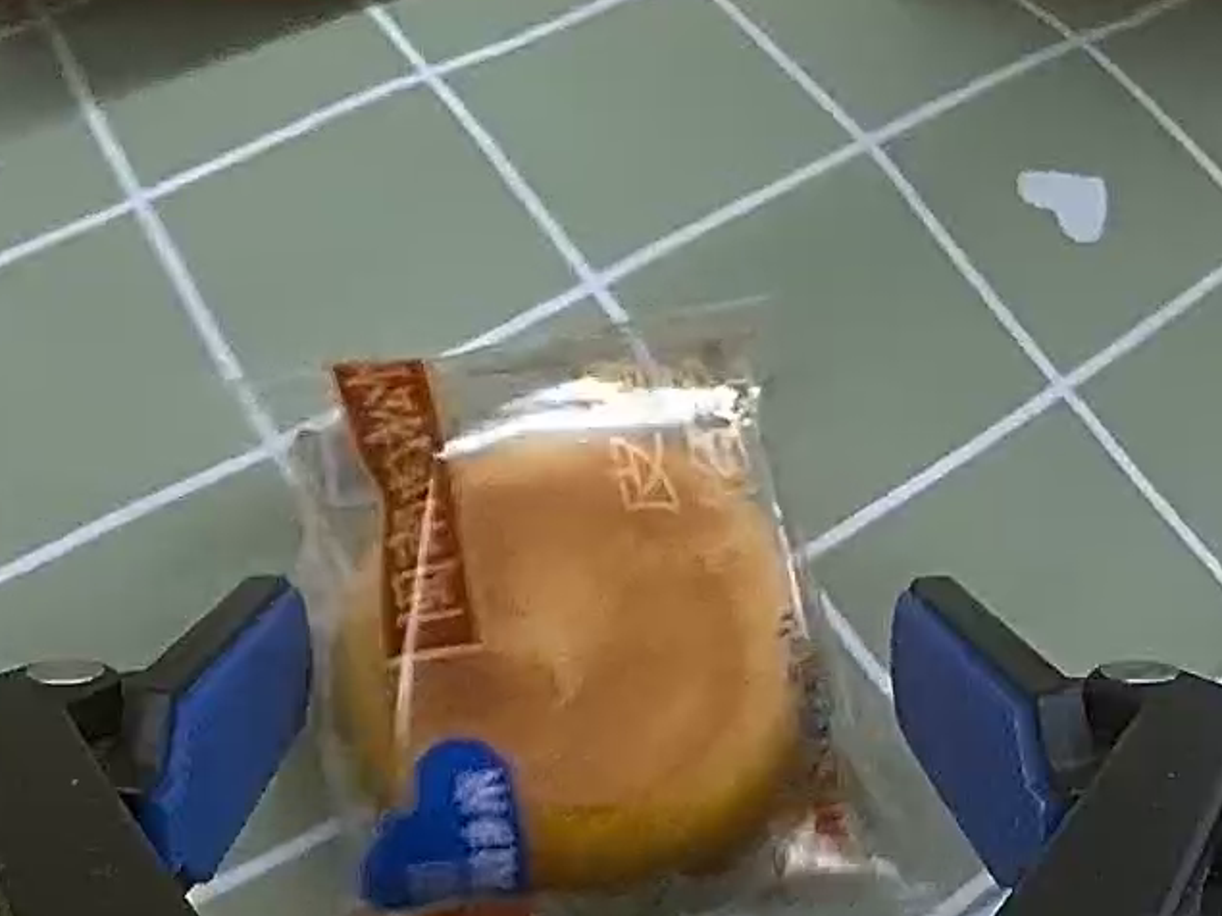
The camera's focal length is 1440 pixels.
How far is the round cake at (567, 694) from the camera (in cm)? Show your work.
Real size ≈ 4.7 cm
Edge pixels: (544, 437), (585, 888)
Size in pixels = sqrt((585 - 544)^2 + (888 - 437)^2) = 453 px
Depth = focal length * real size / size in pixels = 1440 * 4.7 / 453 = 14.9 cm
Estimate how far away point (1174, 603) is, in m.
0.180
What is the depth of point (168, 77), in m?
0.224
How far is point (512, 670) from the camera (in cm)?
13.7
